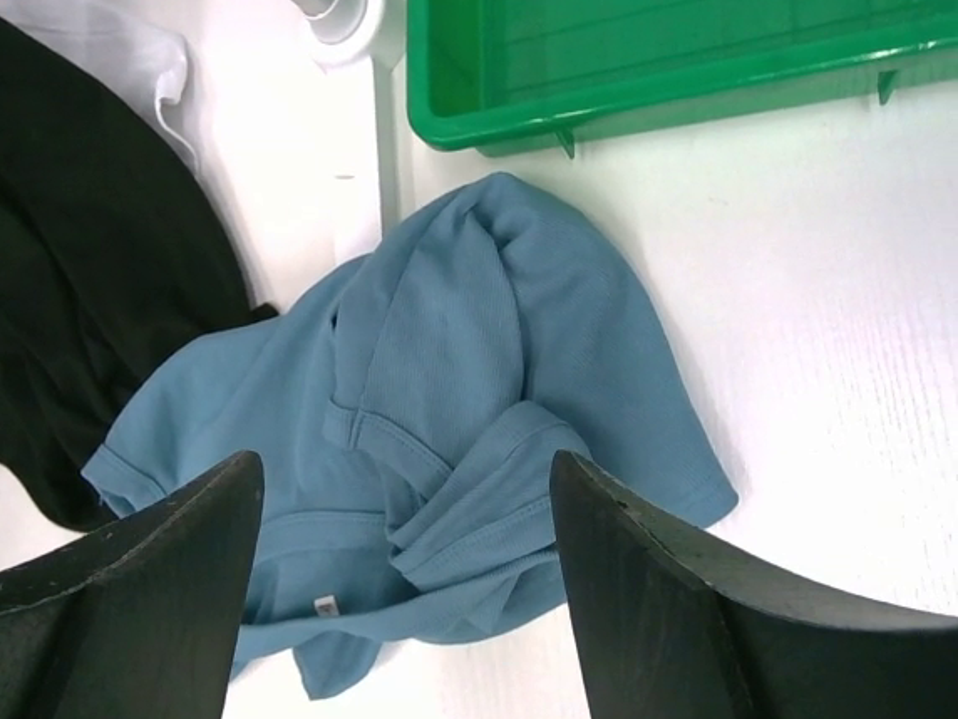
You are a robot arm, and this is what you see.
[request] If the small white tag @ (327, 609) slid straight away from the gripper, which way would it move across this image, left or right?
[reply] Left.
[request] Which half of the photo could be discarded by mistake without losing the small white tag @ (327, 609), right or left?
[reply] Right.
